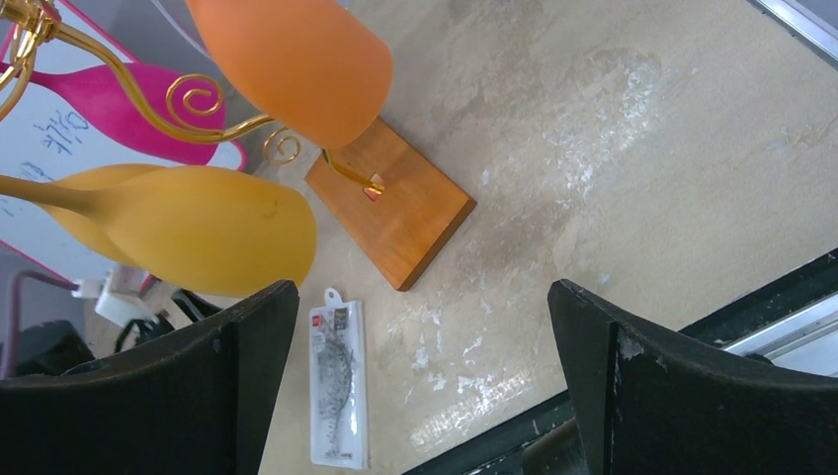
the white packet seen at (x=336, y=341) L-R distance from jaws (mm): left by 103
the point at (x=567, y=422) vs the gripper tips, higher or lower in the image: lower
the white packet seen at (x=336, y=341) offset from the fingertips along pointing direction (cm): 14.0
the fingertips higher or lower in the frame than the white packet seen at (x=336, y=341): higher
